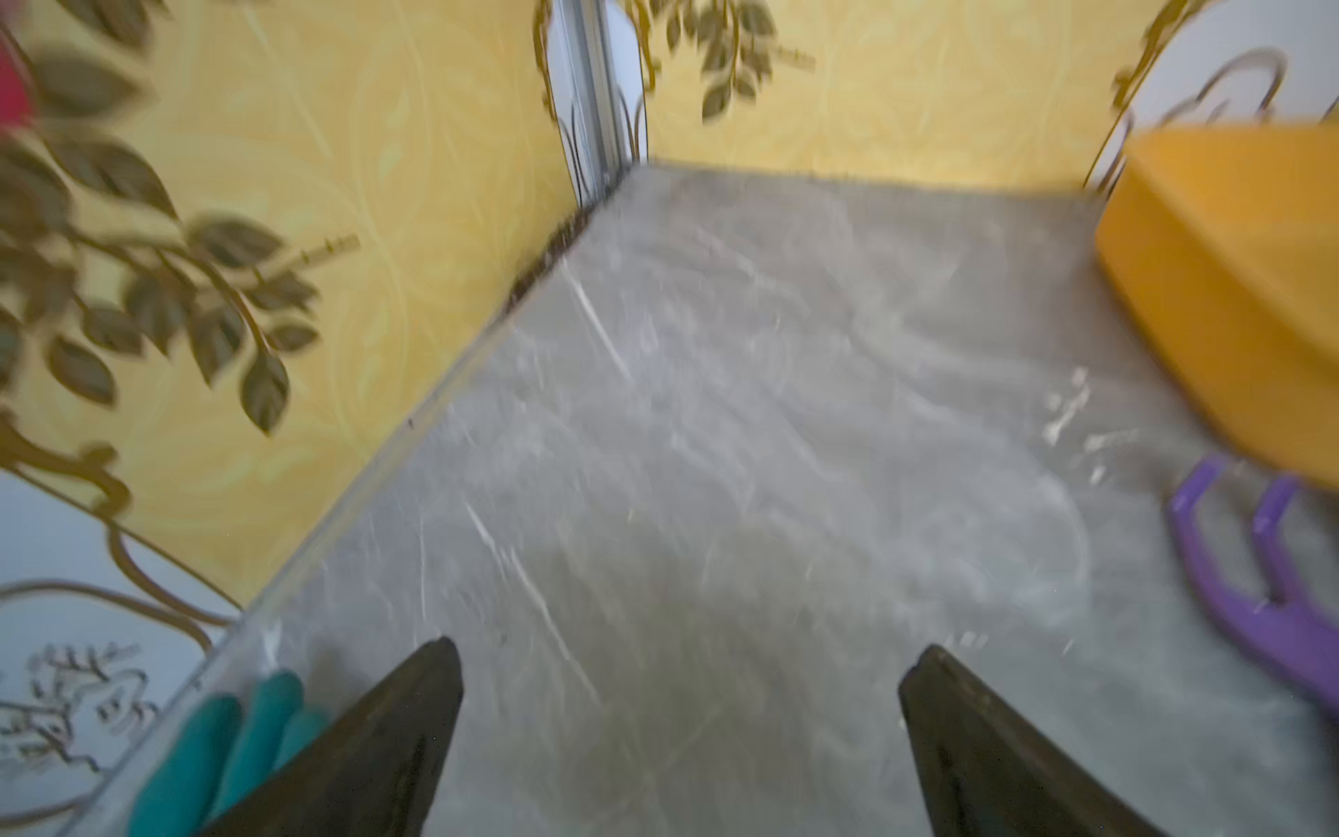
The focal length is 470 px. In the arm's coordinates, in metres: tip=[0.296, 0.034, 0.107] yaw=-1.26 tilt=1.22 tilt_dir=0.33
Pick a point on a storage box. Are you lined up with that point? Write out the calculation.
Storage box: at (1218, 289)
Spot straight below the gripper: (692, 759)
Offset right in the image ≈ 0.266 m
Offset up in the image ≈ 0.165 m
Image right, in the arm's axes = (cos(yaw), sin(yaw)) = (cos(-1.26), sin(-1.26)) = (0.306, -0.952)
Image up, in the arm's axes = (-sin(yaw), cos(yaw)) = (0.952, 0.306)
Move = offset right × image right + offset up × image up = 0.266 × (0.306, -0.952) + 0.165 × (0.952, 0.306) = (0.238, -0.203) m
New position = tip + move = (0.296, 0.034) + (0.238, -0.203) = (0.534, -0.169) m
Length of the move = √(0.238² + (-0.203)²) = 0.313 m
Lined up (within 0.02 m)? 0.313 ≥ 0.02, so no
